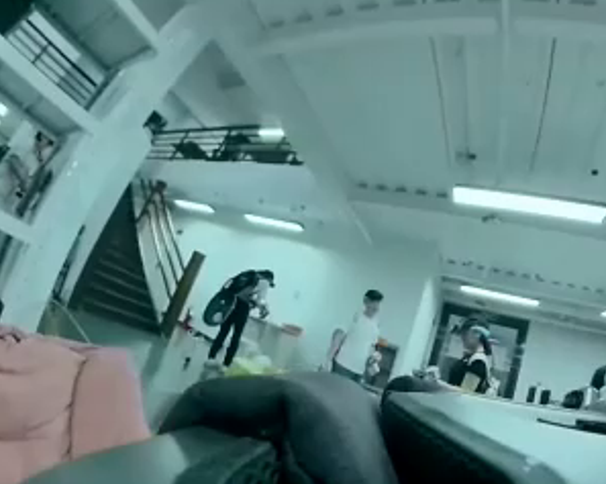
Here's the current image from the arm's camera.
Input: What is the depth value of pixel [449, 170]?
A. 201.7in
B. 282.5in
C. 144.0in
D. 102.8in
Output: D. 102.8in
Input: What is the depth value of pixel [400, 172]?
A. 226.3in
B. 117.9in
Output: B. 117.9in
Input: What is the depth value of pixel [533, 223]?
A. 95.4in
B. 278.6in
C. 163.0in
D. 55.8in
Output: A. 95.4in
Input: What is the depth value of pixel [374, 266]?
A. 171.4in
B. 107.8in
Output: A. 171.4in
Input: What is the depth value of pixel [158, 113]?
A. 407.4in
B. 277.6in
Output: B. 277.6in
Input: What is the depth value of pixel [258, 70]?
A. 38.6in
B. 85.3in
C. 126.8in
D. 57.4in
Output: B. 85.3in
